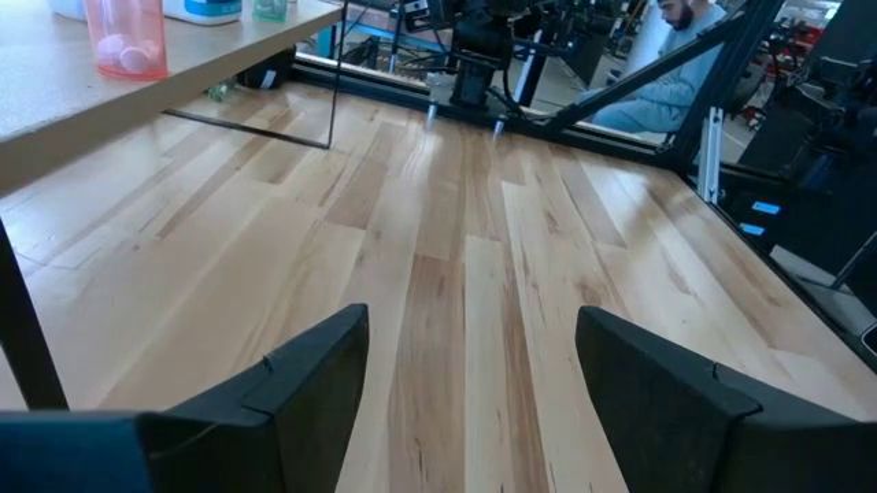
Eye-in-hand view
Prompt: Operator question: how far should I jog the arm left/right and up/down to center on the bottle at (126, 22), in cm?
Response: 11.8 cm left, 7.7 cm up

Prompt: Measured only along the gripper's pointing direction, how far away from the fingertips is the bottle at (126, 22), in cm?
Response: 7.0 cm

